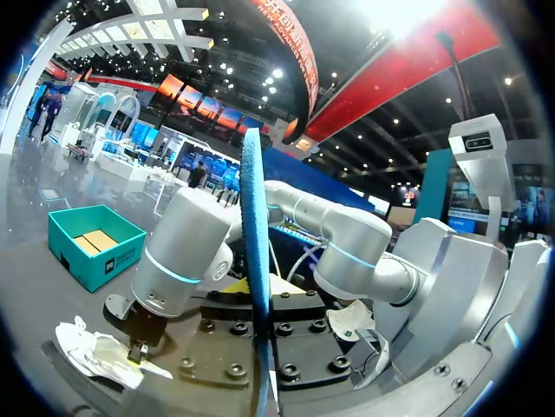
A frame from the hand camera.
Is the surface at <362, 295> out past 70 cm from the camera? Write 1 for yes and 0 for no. 0
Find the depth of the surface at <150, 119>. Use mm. 5334
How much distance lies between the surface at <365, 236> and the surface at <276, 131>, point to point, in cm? 724.6
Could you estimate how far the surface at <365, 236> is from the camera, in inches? 12.5
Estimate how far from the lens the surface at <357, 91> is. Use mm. 3748
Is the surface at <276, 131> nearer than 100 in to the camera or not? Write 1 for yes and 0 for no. 0
